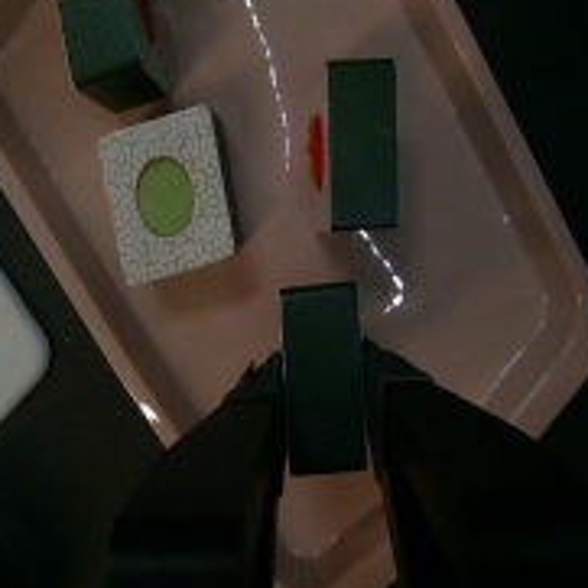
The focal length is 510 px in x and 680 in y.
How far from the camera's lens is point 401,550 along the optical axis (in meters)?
0.111

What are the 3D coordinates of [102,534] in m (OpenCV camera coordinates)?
(-0.073, 0.068, 0.190)

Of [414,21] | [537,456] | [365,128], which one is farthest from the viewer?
[414,21]

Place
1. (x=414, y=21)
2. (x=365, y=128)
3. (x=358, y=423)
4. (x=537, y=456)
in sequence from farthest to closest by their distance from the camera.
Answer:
1. (x=414, y=21)
2. (x=365, y=128)
3. (x=358, y=423)
4. (x=537, y=456)

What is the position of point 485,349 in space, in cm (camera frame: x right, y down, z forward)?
(7.2, 1.6, 19.0)

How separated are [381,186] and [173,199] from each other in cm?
6.6

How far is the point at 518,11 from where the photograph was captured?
0.183 m

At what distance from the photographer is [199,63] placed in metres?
0.179

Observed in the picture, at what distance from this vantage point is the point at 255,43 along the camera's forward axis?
179 millimetres

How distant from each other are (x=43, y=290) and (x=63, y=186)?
0.095 ft

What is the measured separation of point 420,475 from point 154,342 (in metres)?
0.118

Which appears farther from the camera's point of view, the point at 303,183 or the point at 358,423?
the point at 303,183

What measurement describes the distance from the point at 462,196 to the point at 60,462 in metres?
0.166

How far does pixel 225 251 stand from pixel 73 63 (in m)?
0.058

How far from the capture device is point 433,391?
10.8 centimetres

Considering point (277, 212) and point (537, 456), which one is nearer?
point (537, 456)

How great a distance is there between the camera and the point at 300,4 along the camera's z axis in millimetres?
179

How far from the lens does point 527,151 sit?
0.577ft

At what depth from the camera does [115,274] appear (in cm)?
18.3

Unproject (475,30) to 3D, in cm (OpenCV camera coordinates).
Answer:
(6.5, -7.1, 18.3)

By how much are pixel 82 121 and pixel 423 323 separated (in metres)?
0.134

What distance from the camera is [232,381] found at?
0.188 m

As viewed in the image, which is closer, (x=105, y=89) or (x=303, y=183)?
(x=105, y=89)
